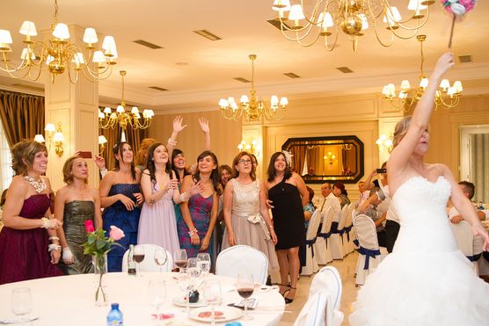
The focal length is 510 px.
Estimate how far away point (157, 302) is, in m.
2.340
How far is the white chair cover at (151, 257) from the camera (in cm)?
376.0
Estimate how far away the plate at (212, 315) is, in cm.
237.7
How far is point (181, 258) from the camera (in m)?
3.017
